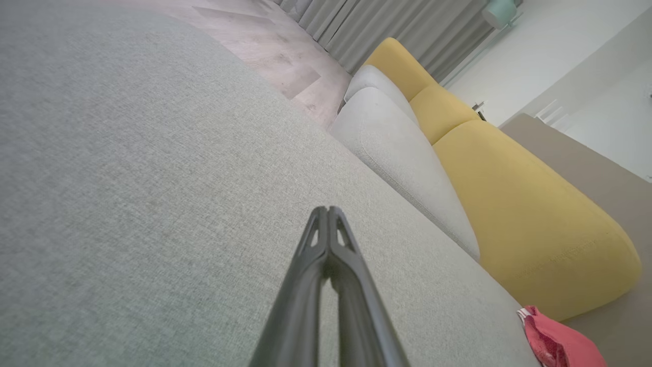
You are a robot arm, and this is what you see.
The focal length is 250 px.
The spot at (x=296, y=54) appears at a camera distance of 213 cm.
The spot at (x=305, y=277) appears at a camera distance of 7 cm.
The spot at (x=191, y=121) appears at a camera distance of 21 cm.
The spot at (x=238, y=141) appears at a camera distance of 23 cm.
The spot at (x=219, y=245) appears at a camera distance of 16 cm.
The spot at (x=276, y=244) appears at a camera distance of 19 cm.
